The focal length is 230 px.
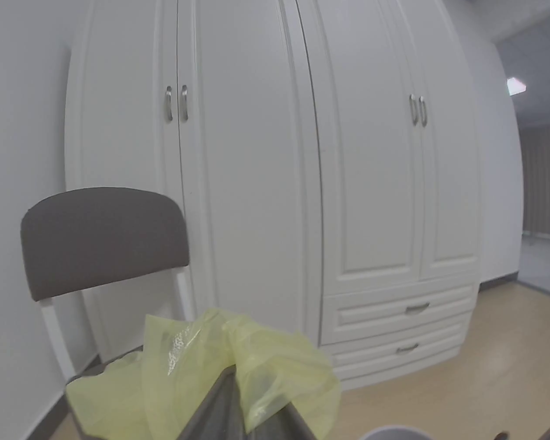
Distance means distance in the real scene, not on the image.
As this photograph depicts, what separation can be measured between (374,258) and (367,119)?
44.5 cm

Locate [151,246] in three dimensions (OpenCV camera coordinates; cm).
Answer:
(-28.7, 5.7, 47.5)

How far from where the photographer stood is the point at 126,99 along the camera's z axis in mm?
563

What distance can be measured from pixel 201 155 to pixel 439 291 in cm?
98.5

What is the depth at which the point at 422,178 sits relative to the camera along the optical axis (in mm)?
737

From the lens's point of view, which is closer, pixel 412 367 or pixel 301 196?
pixel 301 196

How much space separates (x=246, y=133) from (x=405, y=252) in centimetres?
65.0

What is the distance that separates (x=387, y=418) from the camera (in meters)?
0.583

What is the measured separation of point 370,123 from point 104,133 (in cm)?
81.9

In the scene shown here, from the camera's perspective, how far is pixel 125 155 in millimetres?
573

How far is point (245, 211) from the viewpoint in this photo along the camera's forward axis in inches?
25.25

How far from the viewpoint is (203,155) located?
61.3cm

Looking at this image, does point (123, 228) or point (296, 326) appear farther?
point (296, 326)

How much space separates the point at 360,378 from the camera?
0.755 metres

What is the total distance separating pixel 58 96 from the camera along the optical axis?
0.527 m

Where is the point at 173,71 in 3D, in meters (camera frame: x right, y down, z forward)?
(-0.286, -0.457, 0.584)

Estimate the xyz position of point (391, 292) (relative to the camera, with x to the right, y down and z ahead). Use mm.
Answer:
(414, 242, 734)

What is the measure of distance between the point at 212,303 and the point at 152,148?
49.3 centimetres

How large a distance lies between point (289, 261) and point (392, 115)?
1.949ft

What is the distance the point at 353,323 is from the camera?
71.8 cm

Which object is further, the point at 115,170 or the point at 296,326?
the point at 296,326
